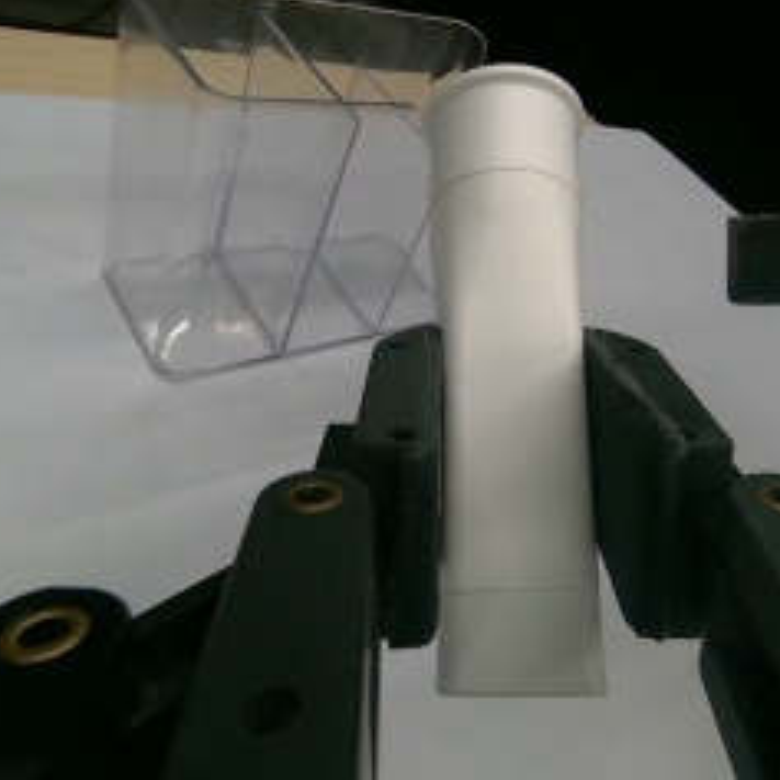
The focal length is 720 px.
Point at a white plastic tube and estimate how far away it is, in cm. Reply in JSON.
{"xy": [501, 113], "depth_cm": 9.8}
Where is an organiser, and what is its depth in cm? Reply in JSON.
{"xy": [268, 261], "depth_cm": 21.5}
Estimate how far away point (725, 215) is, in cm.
53.2
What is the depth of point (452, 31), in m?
0.261
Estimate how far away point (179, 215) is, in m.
0.187
